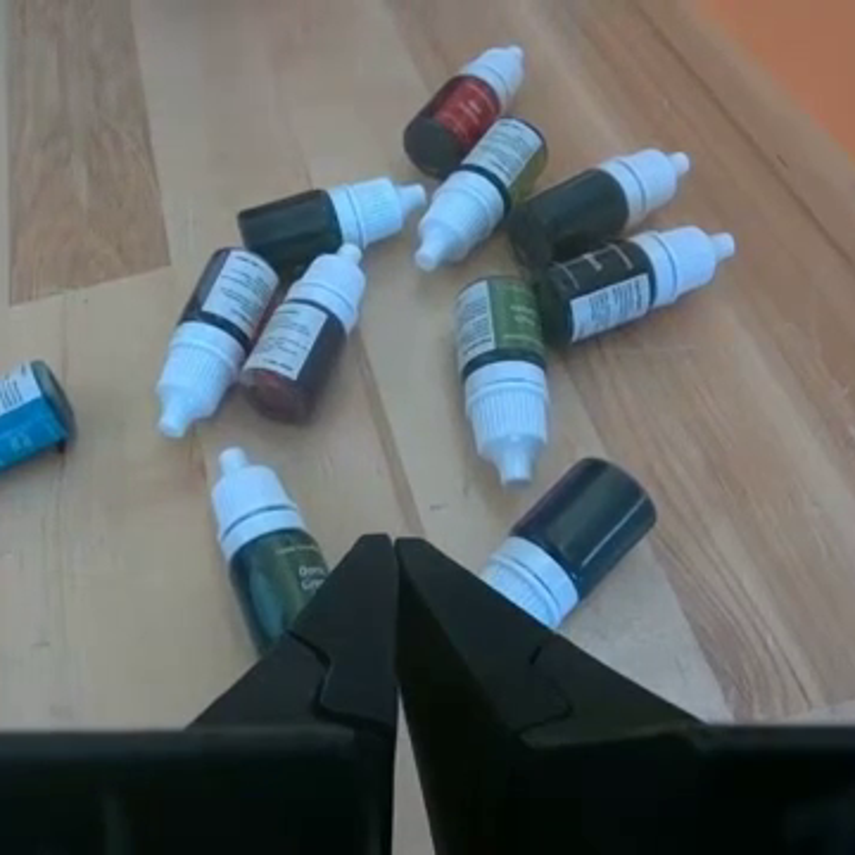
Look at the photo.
Prompt: If the small vial @ [8, 419] drifted to the left in the image, would it gain clearance from the dark vial @ [592, 514]?
Response: yes

Prompt: To slide the larger red-orange bottle @ [471, 98] away from the small vial @ [8, 419], which way should I push it, right or left, from the camera's view?
Response: right

